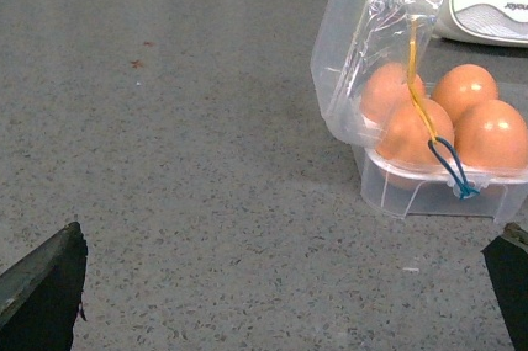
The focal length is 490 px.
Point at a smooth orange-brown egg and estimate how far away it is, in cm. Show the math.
Location: (494, 136)
Edge pixels: (492, 100), (492, 169)
Apparent span = 169 - 100 = 69 px
Actual span ~ 3.8 cm
Distance = focal length * actual span / apparent span = 490 * 3.8 / 69 = 27.0 cm
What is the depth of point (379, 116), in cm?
25.4
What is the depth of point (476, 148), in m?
0.25
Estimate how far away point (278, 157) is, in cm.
31.6
